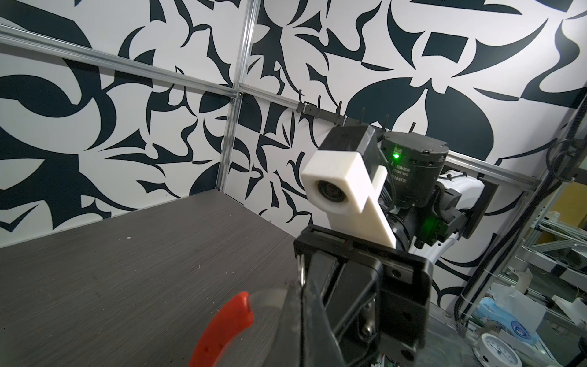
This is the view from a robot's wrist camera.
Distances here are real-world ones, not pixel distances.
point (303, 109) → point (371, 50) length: 280 millimeters
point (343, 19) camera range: 680 millimeters
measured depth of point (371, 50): 658 millimeters
